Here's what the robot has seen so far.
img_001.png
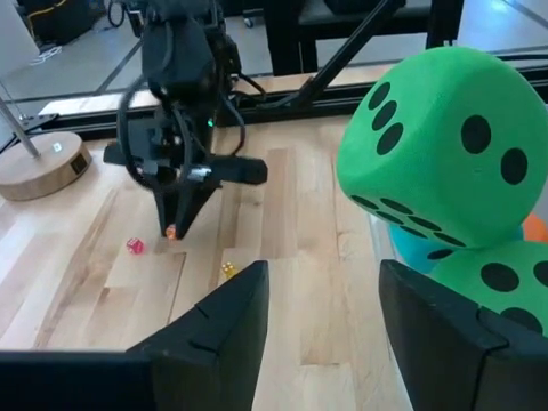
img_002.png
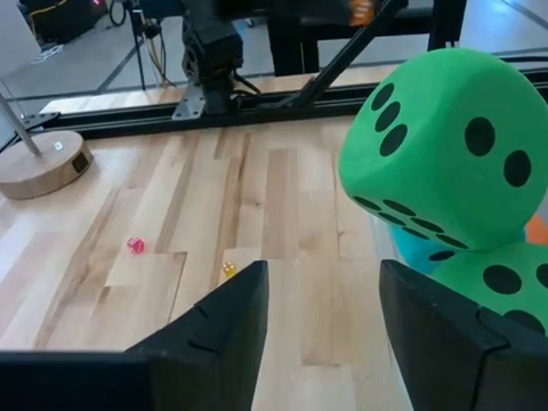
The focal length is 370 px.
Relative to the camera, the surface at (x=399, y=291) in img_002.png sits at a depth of 8.9cm.
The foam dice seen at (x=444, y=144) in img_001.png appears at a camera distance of 14.9cm.
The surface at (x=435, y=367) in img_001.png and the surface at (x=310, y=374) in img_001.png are 26.6cm apart.
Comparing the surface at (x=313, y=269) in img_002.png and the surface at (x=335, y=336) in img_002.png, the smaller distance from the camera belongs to the surface at (x=335, y=336) in img_002.png.
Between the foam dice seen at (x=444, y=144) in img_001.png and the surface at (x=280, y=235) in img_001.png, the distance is 30.2cm.
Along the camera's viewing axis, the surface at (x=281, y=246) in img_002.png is 42.6cm out.
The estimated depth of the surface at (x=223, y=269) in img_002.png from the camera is 41.3cm.
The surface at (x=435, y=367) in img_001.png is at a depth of 7.2cm.
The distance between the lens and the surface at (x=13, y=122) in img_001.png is 55.4cm.
